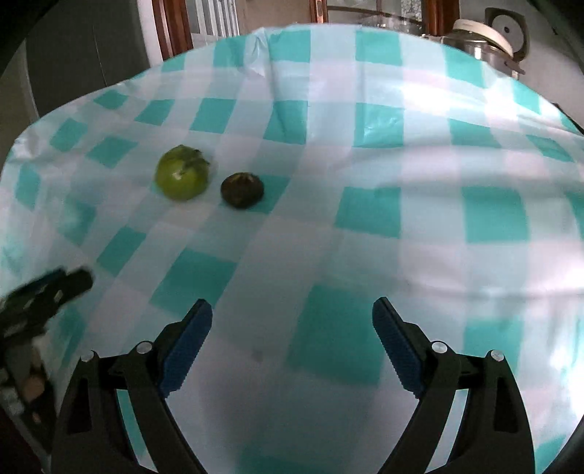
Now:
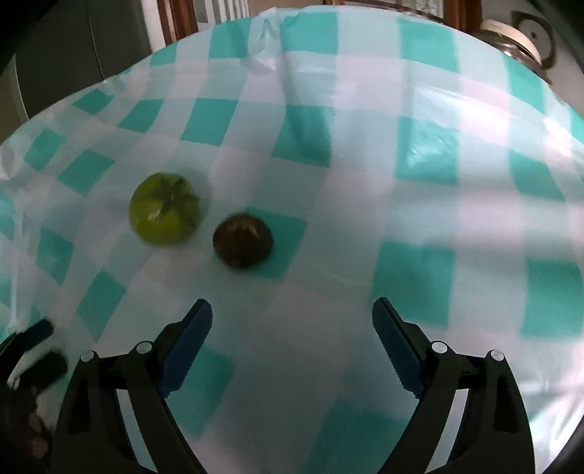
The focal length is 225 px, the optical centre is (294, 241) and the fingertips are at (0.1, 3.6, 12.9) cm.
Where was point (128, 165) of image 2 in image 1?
[147, 147]
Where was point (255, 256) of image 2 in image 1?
[251, 197]
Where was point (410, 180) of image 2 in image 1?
[366, 147]
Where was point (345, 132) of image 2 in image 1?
[317, 119]
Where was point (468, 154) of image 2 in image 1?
[412, 124]
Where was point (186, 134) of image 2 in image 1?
[195, 125]
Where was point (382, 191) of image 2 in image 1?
[345, 156]
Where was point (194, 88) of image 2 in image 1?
[200, 90]
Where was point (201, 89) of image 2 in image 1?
[206, 91]
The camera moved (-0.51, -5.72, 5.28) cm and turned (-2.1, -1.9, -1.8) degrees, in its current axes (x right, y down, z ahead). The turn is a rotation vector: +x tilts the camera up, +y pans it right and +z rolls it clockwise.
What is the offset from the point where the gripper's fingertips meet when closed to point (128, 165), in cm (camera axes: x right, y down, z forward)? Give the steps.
In image 1: (147, 147)
Lens distortion: too large to triangulate
Depth by eye ~ 18.2 cm
Right of the camera ~ -17.7 cm
Down from the camera ~ -8.1 cm
From the fingertips = (right, down, depth) - fingertips = (-17.7, -8.1, 18.2) - (0.1, 3.6, 12.9) = (-17.8, -11.7, 5.3) cm
If I closed now, would that point be between the fingertips? no
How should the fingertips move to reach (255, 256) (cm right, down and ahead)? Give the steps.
In image 1: (251, 197)
Lens distortion: small
Without the rotation = (251, 197) rotated by (2.1, 1.9, 1.8) degrees = (260, 187)
Parallax in y = 187 - 256 = -69 px
Pixels from centre = 187 - 241 = -54 px
Depth = (focal length * move down - pixels from centre * move ahead) / parallax = (225 * (-5.72) - (-54) * 5.28) / (-69) = (-1287 - (-285.12)) / (-69) = -1001.88 / (-69) = 14.5 cm
Right of the camera = (x - centre x) * depth / focal length = (255 - 294) * 14.5 / 225 = -2.5 cm
Down from the camera = (y - centre y) * depth / focal length = (256 - 241) * 14.5 / 225 = 1.0 cm
From the fingertips = (right, down, depth) - fingertips = (-2.5, 1.0, 14.5) - (0.1, 3.6, 12.9) = (-2.6, -2.6, 1.6) cm
If I closed now, would that point be between the fingertips? no
